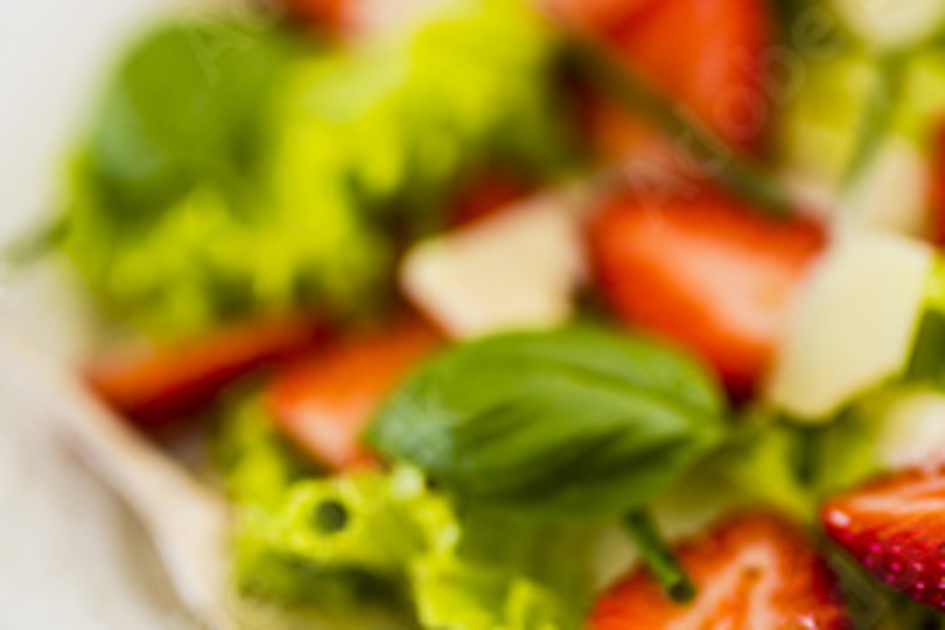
Need to know how long the shaved cheese slice seen at (852, 323) is before moving on. -> Around 2.9 cm
Need to know how long the green herb sprig seen at (558, 428) is before moving on. -> Around 4.4 cm
gripper aperture needed for the green herb sprig seen at (558, 428)? -> Around 2.6 cm
Verify: width of the shaved cheese slice seen at (852, 323) > 3 cm? (yes/no) -> No
Tell me how far it is between the curly green lettuce leaf seen at (299, 162) and the green herb sprig seen at (558, 428). -> Around 10.0 cm
How wide is the curly green lettuce leaf seen at (299, 162) where the fingers would close on it? -> Around 5.0 cm
